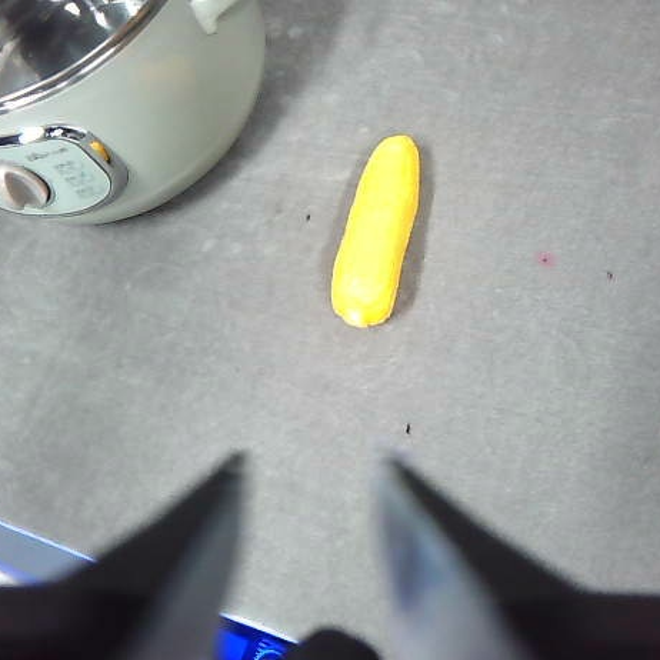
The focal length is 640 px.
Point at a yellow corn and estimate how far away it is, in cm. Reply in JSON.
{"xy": [385, 207], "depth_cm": 40.0}
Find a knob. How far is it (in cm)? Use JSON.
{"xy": [19, 189], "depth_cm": 40.0}
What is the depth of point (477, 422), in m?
0.367
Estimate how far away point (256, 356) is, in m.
0.417
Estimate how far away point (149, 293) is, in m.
0.453
